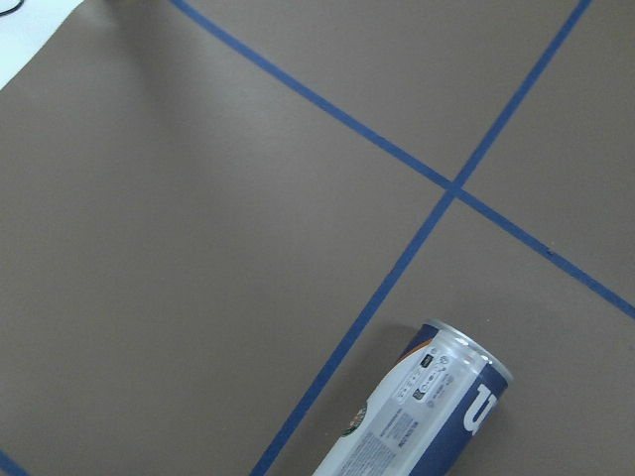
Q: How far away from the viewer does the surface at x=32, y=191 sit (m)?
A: Around 0.411 m.
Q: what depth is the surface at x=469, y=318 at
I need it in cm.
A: Roughly 39.9 cm.
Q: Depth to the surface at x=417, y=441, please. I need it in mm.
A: It's roughly 325 mm from the lens.
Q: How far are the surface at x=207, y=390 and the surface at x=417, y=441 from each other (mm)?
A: My estimate is 171 mm.
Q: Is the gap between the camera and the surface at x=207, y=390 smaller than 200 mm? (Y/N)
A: N
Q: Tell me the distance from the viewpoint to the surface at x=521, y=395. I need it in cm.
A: 38.7 cm.
